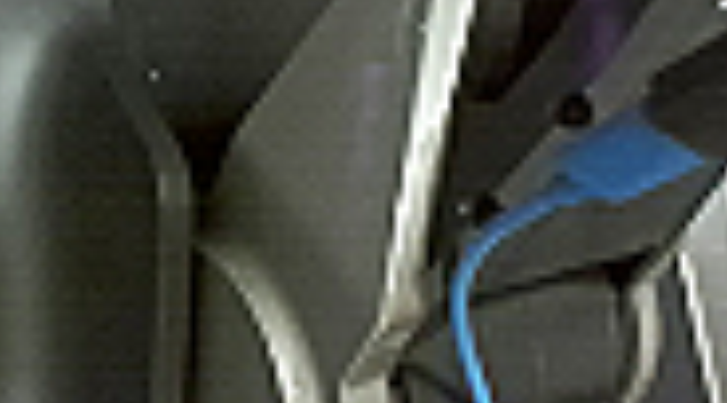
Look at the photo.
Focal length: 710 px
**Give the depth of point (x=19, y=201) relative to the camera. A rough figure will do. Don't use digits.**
twenty centimetres

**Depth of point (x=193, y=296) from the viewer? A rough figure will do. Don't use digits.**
twenty-one centimetres

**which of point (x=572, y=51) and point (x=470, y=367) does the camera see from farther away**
point (x=470, y=367)

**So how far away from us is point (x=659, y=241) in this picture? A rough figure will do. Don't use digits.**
twenty-five centimetres

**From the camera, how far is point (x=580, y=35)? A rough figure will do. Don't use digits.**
fifteen centimetres

